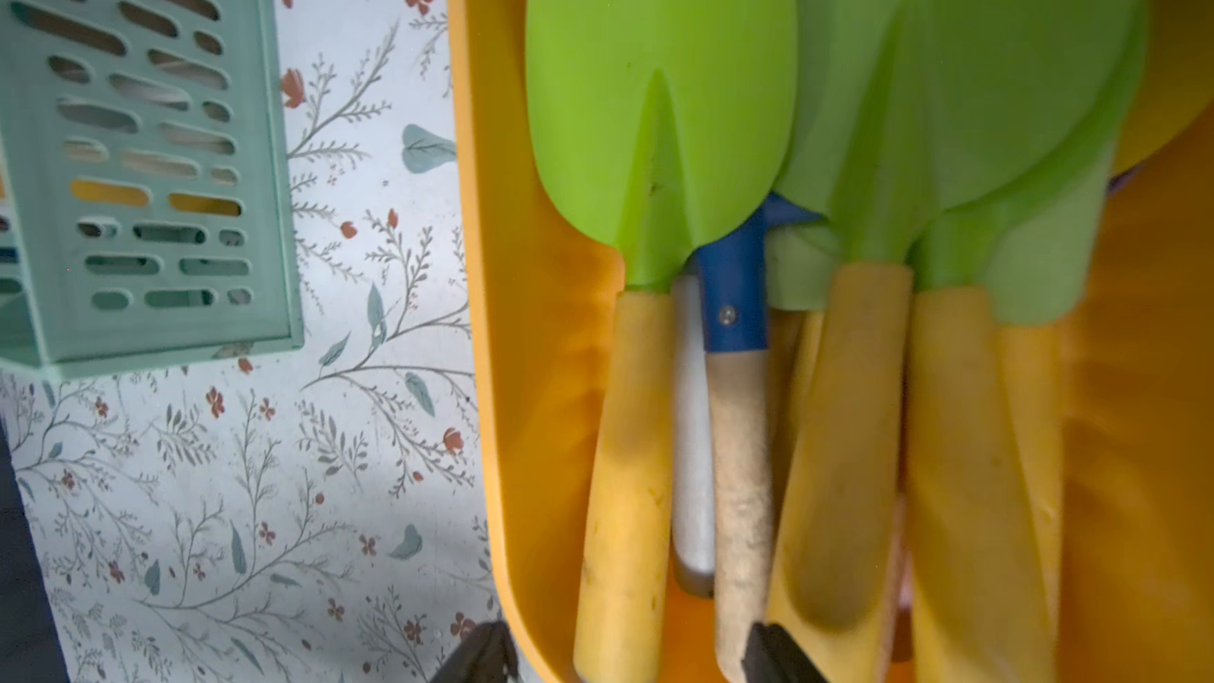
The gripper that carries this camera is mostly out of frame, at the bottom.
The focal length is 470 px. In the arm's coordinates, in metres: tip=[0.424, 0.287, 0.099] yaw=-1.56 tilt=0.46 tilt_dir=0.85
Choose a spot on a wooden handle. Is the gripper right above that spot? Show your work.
Wooden handle: pixel (738, 478)
Going straight down, the gripper lands at: (691, 537)
Error right in the image ≈ 0.014 m
Error up in the image ≈ 0.022 m
Image right, in the arm's axes = (cos(yaw), sin(yaw)) = (cos(-1.56), sin(-1.56)) = (0.011, -1.000)
Image up, in the arm's axes = (-sin(yaw), cos(yaw)) = (1.000, 0.011)
Move = error right × image right + error up × image up = 0.014 × (0.011, -1.000) + 0.022 × (1.000, 0.011) = (0.022, -0.014) m
Target = tip + move = (0.424, 0.287) + (0.022, -0.014) = (0.446, 0.273) m
Distance to move = √(0.022² + (-0.014)²) = 0.026 m
Lined up (within 0.02 m)? 0.026 ≥ 0.02, so no
